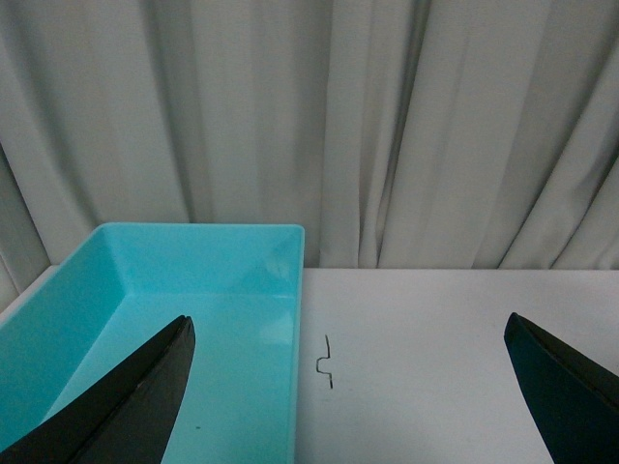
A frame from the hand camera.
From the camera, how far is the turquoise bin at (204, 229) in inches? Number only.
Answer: 17.7
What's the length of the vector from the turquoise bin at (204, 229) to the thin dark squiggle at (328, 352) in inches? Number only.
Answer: 7.8
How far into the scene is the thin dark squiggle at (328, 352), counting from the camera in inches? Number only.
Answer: 16.9
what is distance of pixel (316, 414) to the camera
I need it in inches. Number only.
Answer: 14.3
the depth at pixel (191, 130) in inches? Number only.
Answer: 18.0
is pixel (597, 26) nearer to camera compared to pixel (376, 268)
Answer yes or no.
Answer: yes
